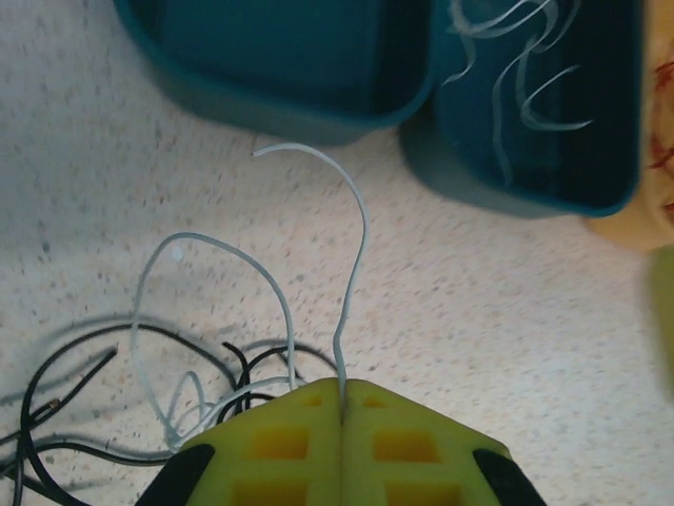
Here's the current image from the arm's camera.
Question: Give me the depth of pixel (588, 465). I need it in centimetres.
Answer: 30.9

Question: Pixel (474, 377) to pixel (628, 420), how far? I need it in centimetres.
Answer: 15.4

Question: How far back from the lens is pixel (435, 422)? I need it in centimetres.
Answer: 7.0

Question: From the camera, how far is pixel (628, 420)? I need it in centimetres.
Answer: 32.9

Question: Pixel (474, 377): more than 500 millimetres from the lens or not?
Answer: No.

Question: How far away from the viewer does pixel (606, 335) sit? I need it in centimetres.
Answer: 33.4

